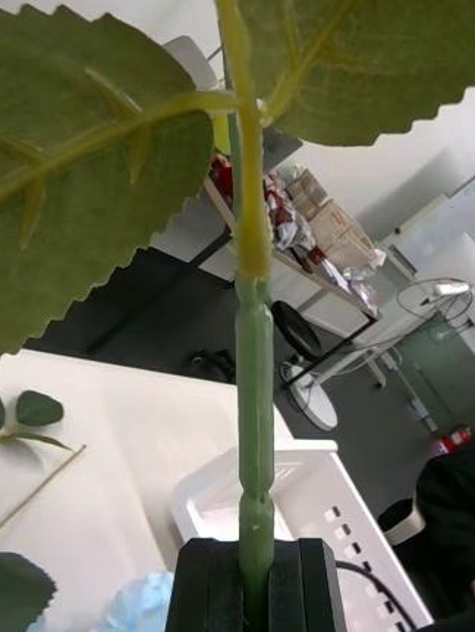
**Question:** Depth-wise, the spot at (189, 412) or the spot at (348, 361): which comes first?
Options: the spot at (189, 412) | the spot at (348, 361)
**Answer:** the spot at (189, 412)

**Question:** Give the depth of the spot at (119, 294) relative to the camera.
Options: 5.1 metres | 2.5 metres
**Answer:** 2.5 metres

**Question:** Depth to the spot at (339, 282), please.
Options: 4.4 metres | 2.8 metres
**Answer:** 2.8 metres

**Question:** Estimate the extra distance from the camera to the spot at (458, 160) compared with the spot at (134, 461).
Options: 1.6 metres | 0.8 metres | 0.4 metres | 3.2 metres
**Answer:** 3.2 metres

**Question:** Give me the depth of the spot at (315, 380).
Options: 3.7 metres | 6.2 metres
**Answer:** 3.7 metres

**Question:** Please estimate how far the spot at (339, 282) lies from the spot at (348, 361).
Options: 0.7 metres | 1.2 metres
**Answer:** 1.2 metres

